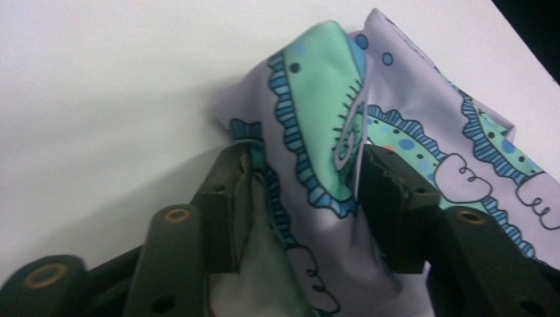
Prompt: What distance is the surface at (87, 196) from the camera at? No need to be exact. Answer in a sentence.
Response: Looking through the camera, the surface at (87, 196) is about 87 millimeters away.

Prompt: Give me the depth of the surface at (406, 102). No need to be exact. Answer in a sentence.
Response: Measured from the camera, the surface at (406, 102) is 135 millimeters away.

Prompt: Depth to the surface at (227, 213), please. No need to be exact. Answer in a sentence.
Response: The camera is separated from the surface at (227, 213) by 71 millimeters.

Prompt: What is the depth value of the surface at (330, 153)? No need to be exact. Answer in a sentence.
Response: The camera is separated from the surface at (330, 153) by 80 millimeters.

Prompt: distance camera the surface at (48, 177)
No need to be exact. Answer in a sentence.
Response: Relative to the camera, the surface at (48, 177) sits at a depth of 85 millimeters.

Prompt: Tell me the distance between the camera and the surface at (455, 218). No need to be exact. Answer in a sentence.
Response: The scene depth at the surface at (455, 218) is 68 millimeters.

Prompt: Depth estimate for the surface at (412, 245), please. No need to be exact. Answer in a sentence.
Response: The photo places the surface at (412, 245) at a depth of 76 millimeters.

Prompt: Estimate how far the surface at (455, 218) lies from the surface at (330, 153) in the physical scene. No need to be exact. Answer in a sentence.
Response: Measured point to point, the surface at (330, 153) and the surface at (455, 218) are 34 millimeters apart.

